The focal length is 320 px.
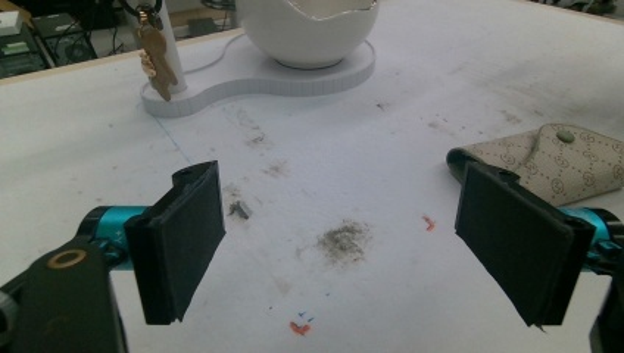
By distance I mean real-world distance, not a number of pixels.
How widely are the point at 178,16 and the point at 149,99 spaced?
2.483m

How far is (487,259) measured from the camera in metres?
0.091

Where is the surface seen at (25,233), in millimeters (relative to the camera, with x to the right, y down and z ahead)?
(-164, 32, 181)

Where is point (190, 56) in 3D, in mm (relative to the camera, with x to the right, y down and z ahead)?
(-134, -133, 351)

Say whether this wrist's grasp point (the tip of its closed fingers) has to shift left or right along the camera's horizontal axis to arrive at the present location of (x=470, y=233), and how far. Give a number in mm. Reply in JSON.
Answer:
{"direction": "right", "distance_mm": 40}

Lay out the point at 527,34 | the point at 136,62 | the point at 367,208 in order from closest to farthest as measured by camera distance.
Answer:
the point at 367,208, the point at 136,62, the point at 527,34

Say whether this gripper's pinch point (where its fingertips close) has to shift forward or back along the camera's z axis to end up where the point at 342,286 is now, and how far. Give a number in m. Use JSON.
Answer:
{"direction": "forward", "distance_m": 0.048}

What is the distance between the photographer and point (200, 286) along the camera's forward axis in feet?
0.524

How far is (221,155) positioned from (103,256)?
7.03 inches

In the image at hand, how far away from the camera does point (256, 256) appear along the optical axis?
17.3 cm

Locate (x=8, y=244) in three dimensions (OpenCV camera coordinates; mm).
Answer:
(-168, 38, 175)

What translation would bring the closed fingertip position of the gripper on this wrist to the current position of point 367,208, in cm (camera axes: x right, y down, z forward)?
(2.5, 1.2, 8.8)

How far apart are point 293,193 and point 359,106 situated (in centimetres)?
12.7

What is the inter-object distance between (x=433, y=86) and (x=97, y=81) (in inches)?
13.58

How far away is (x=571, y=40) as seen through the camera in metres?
0.448

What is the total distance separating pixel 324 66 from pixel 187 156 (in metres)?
0.164

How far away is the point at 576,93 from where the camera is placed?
32.7 centimetres

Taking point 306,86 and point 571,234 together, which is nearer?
point 571,234

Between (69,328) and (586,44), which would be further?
(586,44)

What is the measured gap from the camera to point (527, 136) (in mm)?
218

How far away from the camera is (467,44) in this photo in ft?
1.394

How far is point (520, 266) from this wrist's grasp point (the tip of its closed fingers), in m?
0.057

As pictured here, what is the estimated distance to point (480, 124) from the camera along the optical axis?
0.913 ft

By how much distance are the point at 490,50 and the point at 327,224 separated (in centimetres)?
36.7

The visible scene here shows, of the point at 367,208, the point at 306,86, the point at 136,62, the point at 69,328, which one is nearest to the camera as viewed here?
the point at 69,328

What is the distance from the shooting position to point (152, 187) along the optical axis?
0.693ft

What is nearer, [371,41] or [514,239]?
[514,239]
